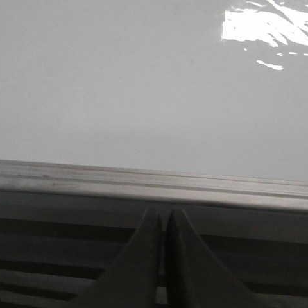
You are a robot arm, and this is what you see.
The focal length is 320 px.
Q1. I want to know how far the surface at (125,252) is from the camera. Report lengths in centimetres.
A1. 8

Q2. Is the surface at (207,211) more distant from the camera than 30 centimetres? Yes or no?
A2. no

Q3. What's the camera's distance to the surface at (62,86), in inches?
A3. 9

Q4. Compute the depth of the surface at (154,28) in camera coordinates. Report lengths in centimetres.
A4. 22

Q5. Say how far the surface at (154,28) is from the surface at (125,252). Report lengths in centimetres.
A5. 18

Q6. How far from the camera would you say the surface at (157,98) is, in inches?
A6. 9

